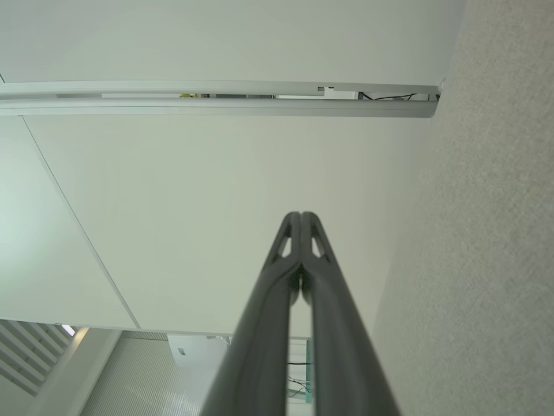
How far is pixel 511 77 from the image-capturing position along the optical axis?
178 mm

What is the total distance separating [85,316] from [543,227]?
1.436 meters

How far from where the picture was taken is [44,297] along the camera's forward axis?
1114 mm

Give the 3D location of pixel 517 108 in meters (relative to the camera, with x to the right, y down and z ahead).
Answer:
(0.161, -0.067, 0.171)

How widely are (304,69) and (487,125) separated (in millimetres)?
464

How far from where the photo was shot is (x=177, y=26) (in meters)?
0.575

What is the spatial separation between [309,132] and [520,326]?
0.575m

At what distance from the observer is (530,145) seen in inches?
6.29

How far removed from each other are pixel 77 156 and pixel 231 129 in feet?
1.384

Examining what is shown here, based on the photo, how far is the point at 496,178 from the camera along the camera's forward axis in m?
0.192

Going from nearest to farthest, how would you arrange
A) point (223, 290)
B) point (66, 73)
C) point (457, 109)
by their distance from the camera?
point (457, 109) → point (66, 73) → point (223, 290)

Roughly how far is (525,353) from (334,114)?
0.566 metres

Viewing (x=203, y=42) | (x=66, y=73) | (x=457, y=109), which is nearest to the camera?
(x=457, y=109)

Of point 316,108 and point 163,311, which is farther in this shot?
point 163,311

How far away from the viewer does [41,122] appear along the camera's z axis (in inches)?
28.56

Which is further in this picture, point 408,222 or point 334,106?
point 334,106

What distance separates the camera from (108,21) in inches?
22.93

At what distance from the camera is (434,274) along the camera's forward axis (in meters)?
0.295

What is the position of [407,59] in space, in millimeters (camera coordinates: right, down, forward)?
(265, -304, 547)

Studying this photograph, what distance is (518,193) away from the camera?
0.170 meters

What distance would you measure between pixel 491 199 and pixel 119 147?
795 millimetres

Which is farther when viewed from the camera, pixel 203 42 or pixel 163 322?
pixel 163 322

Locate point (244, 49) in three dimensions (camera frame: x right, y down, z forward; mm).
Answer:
(-66, -328, 587)
